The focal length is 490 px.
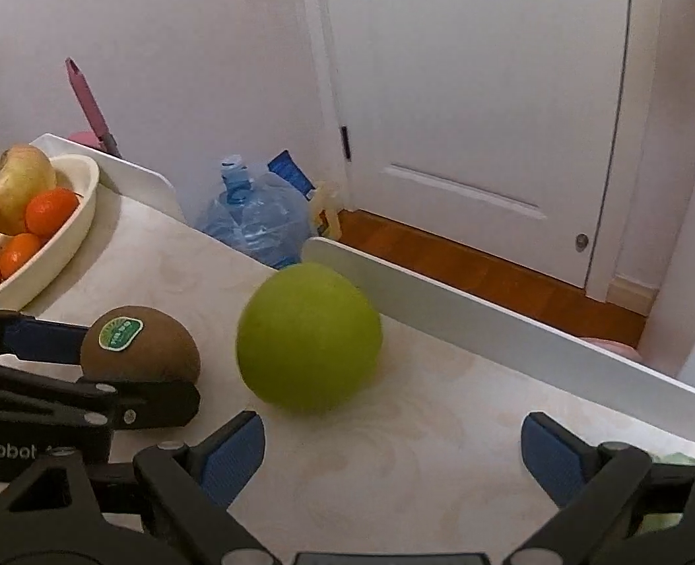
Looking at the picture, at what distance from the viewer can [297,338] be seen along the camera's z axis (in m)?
0.165

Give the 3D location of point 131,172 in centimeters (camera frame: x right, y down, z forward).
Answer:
(-15.0, -7.6, 31.2)

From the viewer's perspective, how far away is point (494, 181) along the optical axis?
1.194 meters

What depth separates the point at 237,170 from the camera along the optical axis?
3.137ft

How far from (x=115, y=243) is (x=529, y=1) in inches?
36.13

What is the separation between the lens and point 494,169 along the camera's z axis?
3.823 feet

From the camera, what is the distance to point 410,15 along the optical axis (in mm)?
1035

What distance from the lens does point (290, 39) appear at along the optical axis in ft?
3.952

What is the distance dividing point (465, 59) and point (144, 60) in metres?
0.709

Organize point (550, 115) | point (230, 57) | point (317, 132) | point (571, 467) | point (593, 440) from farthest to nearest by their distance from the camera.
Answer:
point (317, 132) > point (230, 57) > point (550, 115) > point (593, 440) > point (571, 467)

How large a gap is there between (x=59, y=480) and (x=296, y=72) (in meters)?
1.340

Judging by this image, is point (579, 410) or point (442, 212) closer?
point (579, 410)

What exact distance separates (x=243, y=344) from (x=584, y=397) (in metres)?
0.126

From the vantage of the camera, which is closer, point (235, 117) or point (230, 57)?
point (230, 57)

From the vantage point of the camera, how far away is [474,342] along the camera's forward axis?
184 millimetres

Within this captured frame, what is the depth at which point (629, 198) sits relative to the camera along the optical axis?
37.64 inches

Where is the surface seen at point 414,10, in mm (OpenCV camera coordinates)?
(145, -637, 1019)
